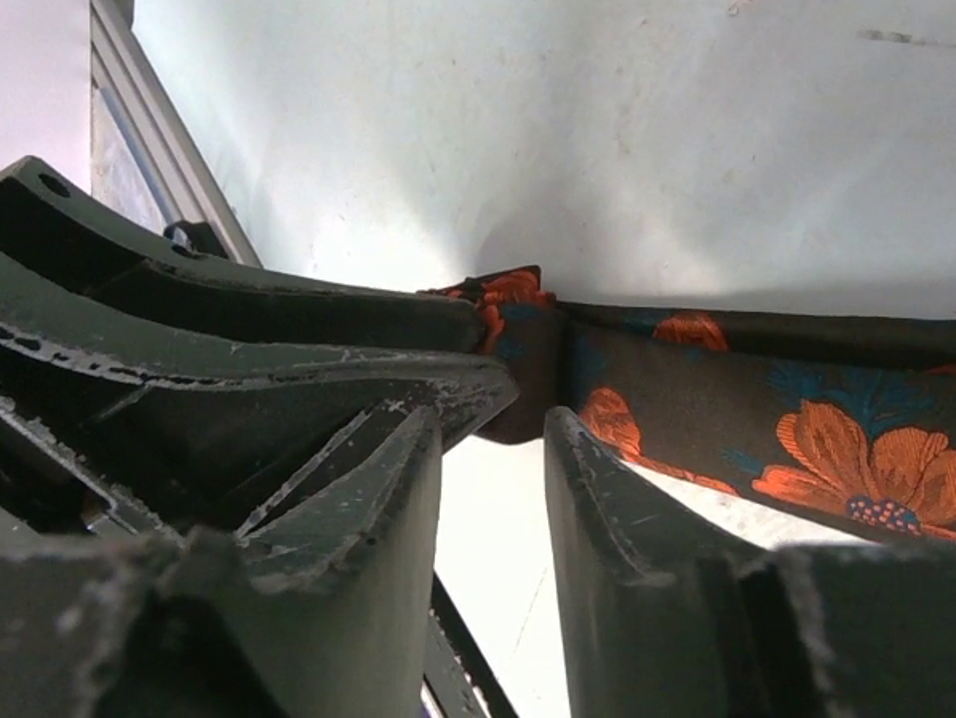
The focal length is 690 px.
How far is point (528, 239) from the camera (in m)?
0.211
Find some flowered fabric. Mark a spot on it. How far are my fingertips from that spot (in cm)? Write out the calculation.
Where the fingertips would meet: at (490, 418), depth: about 14.9 cm
Flowered fabric: at (899, 429), depth: about 12.7 cm
Forward = object depth - fingertip depth = 12.7 - 14.9 = -2.2 cm
Right of the fingertips: about 7.6 cm
Down from the fingertips: about 0.0 cm
Distance = sqrt(forward^2 + right^2 + down^2) = sqrt((-2.2)^2 + 7.6^2 + 0.0^2) = 7.9 cm
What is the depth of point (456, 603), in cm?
29.8
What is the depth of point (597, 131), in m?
0.182
